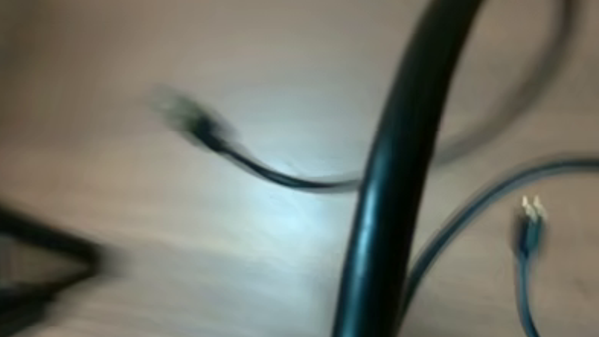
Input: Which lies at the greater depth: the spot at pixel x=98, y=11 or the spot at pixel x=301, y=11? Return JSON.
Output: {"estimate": "spot at pixel x=98, y=11"}
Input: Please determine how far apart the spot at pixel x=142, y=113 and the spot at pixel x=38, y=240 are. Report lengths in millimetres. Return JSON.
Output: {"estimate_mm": 404}
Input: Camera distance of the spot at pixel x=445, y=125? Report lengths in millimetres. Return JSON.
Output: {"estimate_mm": 413}
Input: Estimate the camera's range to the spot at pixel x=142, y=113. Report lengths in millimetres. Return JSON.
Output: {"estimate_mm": 623}
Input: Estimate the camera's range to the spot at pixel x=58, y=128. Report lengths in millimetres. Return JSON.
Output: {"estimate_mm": 708}
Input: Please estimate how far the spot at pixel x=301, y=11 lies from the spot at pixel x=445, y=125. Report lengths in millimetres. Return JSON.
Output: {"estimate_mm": 219}
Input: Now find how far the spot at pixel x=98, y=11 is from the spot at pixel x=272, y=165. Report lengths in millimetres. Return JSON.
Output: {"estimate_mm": 423}
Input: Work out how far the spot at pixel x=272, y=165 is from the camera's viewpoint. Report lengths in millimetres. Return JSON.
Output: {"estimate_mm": 495}
